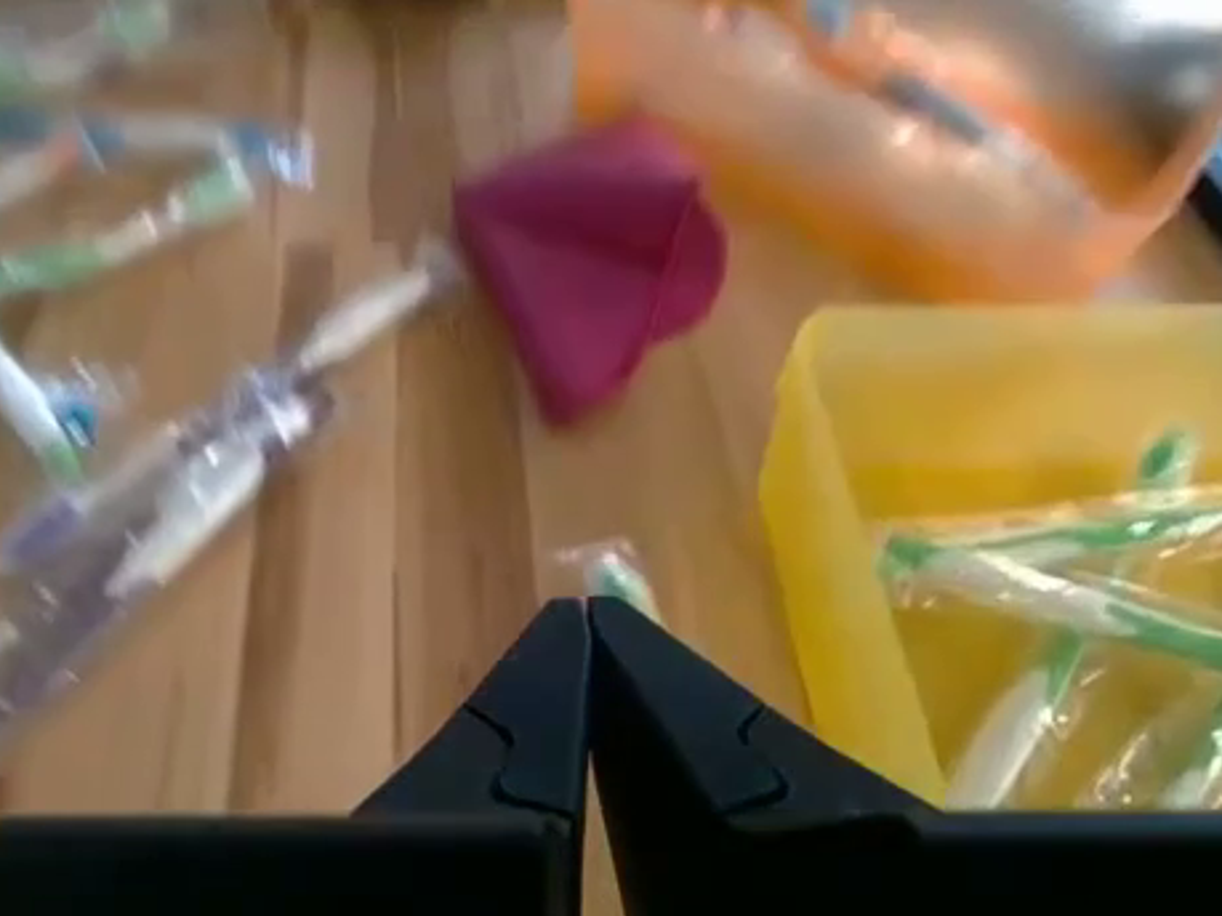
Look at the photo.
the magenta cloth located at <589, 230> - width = 4 inches.
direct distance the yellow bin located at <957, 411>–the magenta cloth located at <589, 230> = 6 inches.
